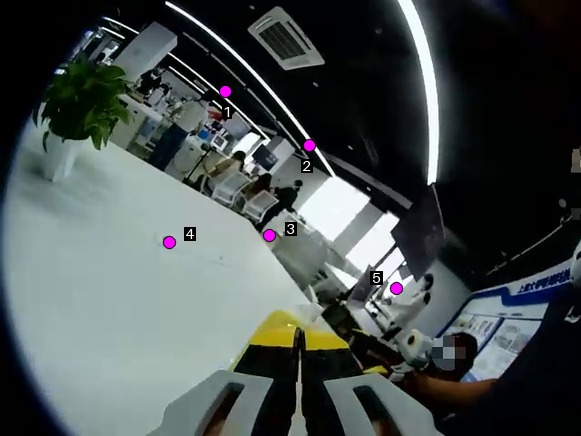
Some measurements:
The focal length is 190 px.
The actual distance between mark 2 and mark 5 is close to 16 ft.
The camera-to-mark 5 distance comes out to 13 ft.
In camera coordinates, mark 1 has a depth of 15 ft.
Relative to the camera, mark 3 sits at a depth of 15 ft.
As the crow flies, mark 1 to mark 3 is 17 ft.
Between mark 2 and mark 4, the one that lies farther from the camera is mark 2.
